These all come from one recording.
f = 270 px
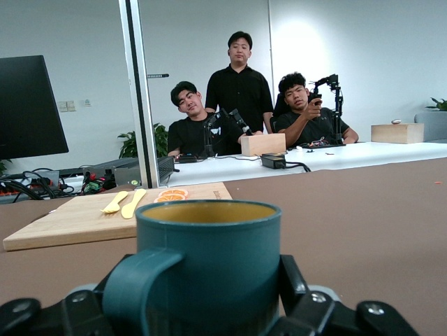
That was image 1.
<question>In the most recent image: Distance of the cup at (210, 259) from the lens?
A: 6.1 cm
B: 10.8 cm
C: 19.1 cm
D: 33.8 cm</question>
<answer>B</answer>
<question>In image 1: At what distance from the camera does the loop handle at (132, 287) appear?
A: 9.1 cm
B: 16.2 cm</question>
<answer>A</answer>
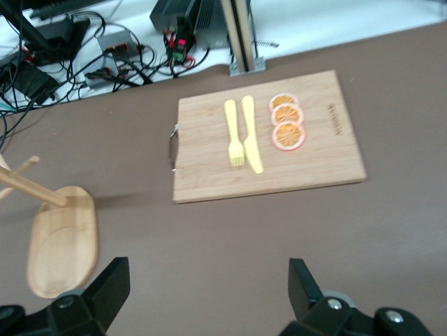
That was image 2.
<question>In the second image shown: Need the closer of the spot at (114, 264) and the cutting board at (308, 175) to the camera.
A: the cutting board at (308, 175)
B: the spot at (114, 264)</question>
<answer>B</answer>
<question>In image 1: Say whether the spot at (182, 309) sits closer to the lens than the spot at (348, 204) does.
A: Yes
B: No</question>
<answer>A</answer>
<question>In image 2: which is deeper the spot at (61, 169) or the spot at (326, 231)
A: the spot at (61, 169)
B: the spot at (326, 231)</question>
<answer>A</answer>
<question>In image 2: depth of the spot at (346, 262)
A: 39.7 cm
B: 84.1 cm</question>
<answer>A</answer>
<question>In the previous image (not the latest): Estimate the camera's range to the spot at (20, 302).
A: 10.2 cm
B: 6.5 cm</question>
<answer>A</answer>
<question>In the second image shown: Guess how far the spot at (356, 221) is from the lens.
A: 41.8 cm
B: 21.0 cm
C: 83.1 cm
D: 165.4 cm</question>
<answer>A</answer>
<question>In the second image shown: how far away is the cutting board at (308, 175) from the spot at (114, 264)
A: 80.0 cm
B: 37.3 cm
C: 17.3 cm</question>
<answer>B</answer>
